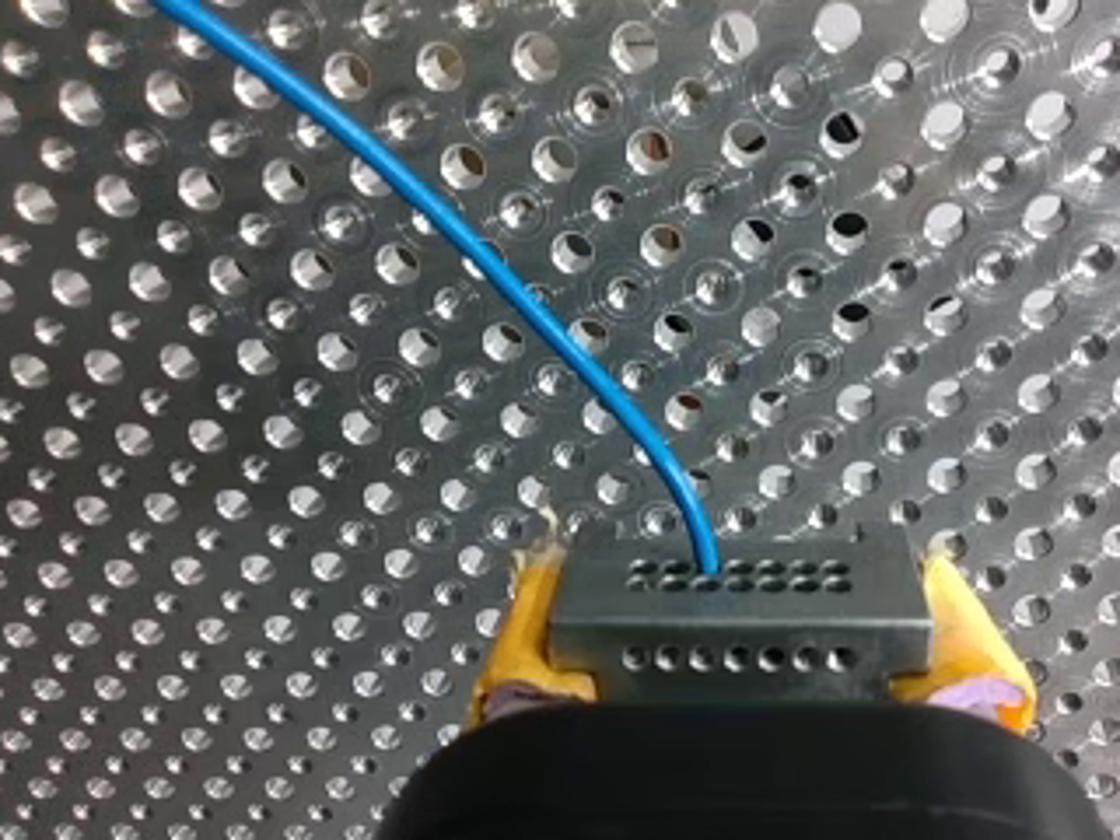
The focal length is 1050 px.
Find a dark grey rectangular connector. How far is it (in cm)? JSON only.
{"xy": [803, 628], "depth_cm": 11.2}
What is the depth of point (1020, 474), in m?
0.248
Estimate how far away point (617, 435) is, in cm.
25.2
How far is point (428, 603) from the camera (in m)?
0.283
